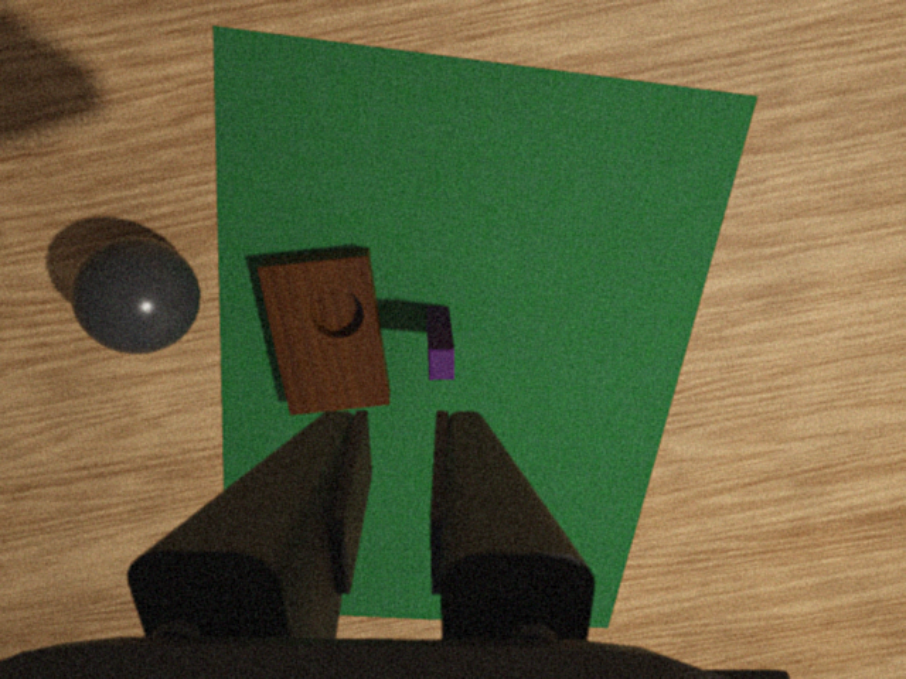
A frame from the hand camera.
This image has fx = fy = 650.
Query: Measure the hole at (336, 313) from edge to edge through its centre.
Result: 2.8 centimeters
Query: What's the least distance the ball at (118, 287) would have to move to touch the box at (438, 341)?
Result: 11.2 centimeters
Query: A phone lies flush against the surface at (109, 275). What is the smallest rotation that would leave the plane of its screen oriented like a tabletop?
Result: 39 degrees
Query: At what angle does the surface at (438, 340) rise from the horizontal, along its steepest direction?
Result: 90 degrees
